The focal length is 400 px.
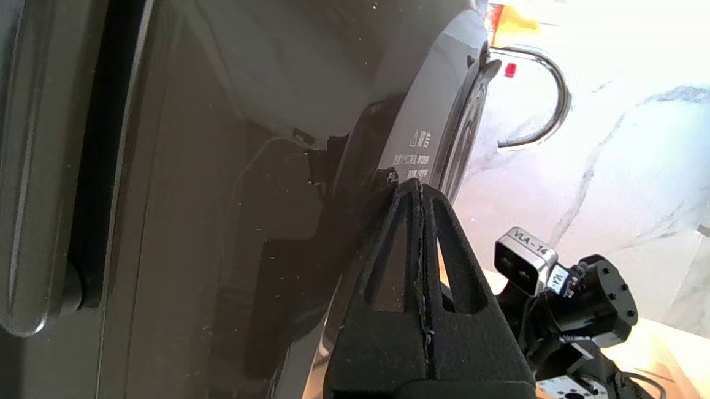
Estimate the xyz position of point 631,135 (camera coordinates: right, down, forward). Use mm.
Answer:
(517, -120, 723)

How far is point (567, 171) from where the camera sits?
2.563 ft

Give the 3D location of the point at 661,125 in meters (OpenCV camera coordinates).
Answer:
(0.562, -0.136, 0.706)

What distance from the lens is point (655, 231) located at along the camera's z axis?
2.499ft

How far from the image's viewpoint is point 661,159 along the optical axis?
0.723 metres

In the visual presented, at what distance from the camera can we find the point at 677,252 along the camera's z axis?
0.753m

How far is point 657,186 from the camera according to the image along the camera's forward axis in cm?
73.9

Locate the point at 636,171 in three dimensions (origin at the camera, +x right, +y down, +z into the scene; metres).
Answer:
(0.542, -0.053, 0.742)

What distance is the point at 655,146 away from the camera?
2.360ft

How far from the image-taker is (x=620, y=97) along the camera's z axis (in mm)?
715

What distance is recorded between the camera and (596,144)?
0.754 meters

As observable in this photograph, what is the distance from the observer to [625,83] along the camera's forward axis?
70.5cm
